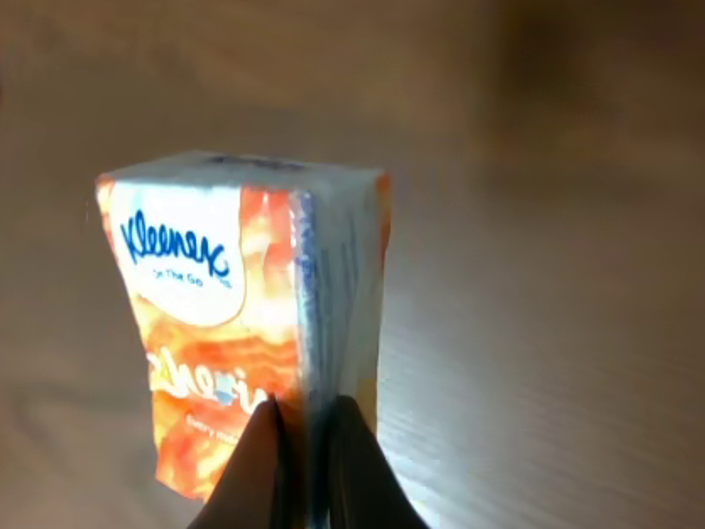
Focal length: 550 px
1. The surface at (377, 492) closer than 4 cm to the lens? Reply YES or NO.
NO
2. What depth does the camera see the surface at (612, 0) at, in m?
~0.216 m
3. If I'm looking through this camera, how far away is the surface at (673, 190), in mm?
~219 mm
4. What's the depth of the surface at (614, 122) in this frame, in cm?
~22.1 cm
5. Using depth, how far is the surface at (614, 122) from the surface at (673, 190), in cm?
~3.4 cm
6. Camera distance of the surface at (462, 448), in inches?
~10.0 in
